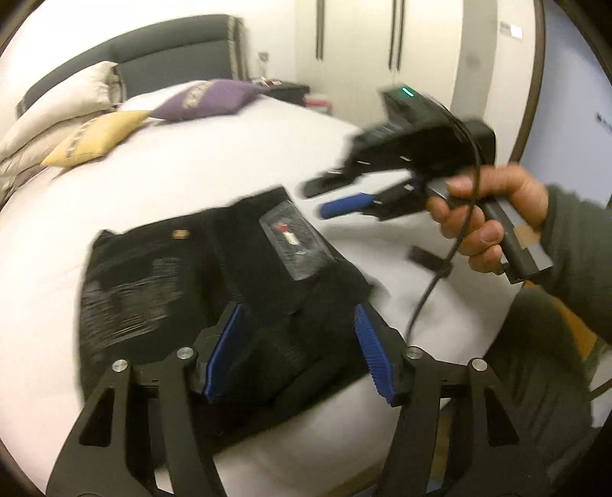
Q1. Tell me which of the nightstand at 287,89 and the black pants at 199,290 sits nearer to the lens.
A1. the black pants

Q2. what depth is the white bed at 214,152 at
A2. 48.4 centimetres

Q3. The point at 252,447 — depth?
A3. 13.2 centimetres

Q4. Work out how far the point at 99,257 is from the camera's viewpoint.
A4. 20.8 centimetres

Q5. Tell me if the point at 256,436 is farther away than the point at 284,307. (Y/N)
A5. N

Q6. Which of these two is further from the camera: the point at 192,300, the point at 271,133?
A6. the point at 271,133

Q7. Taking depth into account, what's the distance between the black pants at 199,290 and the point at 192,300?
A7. 1.2 centimetres

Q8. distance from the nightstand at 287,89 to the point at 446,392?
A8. 204.7 centimetres

